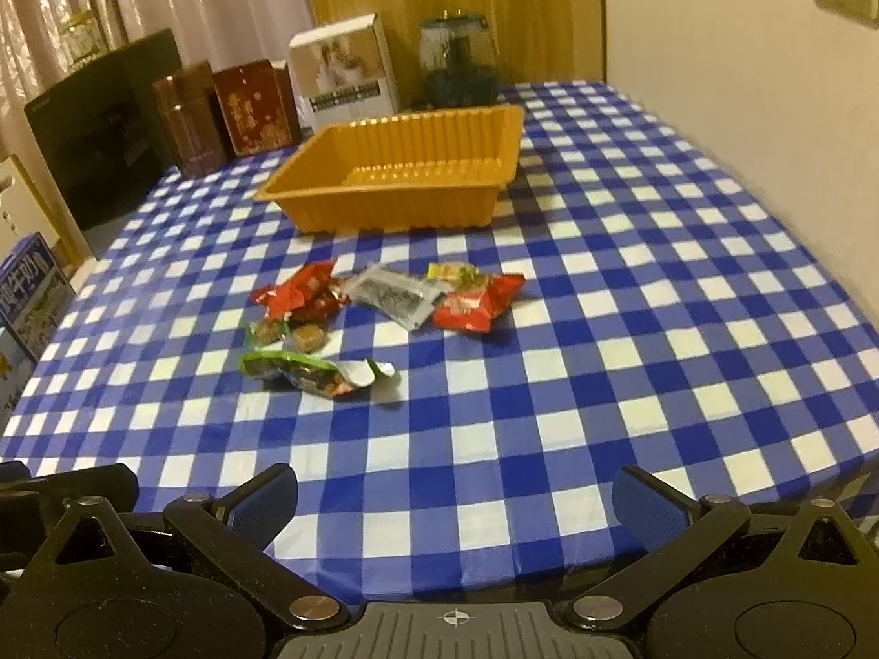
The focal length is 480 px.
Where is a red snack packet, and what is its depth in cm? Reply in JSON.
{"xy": [282, 298], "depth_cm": 38.6}
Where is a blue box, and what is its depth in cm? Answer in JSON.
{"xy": [42, 304], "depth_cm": 77.3}
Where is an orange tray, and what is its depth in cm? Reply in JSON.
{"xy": [436, 166], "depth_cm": 58.7}
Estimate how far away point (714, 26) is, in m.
0.420
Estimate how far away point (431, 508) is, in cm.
26.9
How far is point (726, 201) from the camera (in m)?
0.459
